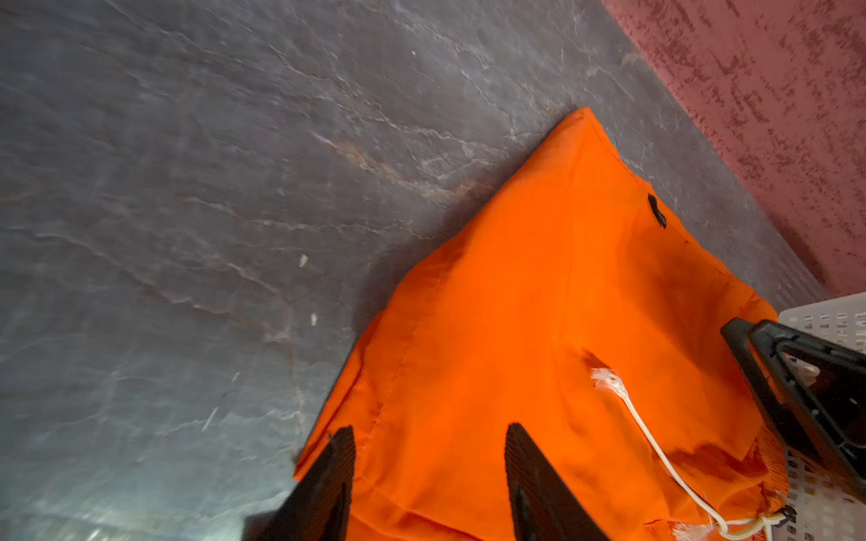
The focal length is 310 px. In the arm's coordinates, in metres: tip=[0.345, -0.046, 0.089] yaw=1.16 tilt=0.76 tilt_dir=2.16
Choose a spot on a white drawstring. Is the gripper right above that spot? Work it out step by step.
White drawstring: at (605, 378)
Going straight down, the gripper lands at: (364, 395)
Gap right in the picture ~ 0.181 m
Gap up in the picture ~ -0.006 m (measured in the arm's xy plane; from this camera angle, the point appears above the landing spot)
Picture right, in the arm's axes = (cos(yaw), sin(yaw)) = (cos(1.16), sin(1.16)) = (0.399, 0.917)
Picture up, in the arm's axes = (-sin(yaw), cos(yaw)) = (-0.917, 0.399)
Move = gap right * picture right + gap up * picture up = 0.181 * (0.399, 0.917) + (-0.006) * (-0.917, 0.399) = (0.078, 0.164) m
Target = tip + move = (0.345, -0.046) + (0.078, 0.164) = (0.423, 0.118) m
Length of the move = sqrt(0.078**2 + 0.164**2) = 0.182 m
Lined up (within 0.02 m)? 0.182 >= 0.02, so no
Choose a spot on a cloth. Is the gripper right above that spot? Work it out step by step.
Cloth: at (564, 288)
Going straight down, the gripper lands at: (364, 395)
Gap right in the picture ~ 0.140 m
Gap up in the picture ~ 0.055 m
Picture right, in the arm's axes = (cos(yaw), sin(yaw)) = (cos(1.16), sin(1.16)) = (0.399, 0.917)
Picture up, in the arm's axes = (-sin(yaw), cos(yaw)) = (-0.917, 0.399)
Move = gap right * picture right + gap up * picture up = 0.140 * (0.399, 0.917) + 0.055 * (-0.917, 0.399) = (0.005, 0.150) m
Target = tip + move = (0.345, -0.046) + (0.005, 0.150) = (0.350, 0.104) m
Length of the move = sqrt(0.005**2 + 0.150**2) = 0.150 m
Lined up (within 0.02 m)? 0.150 >= 0.02, so no
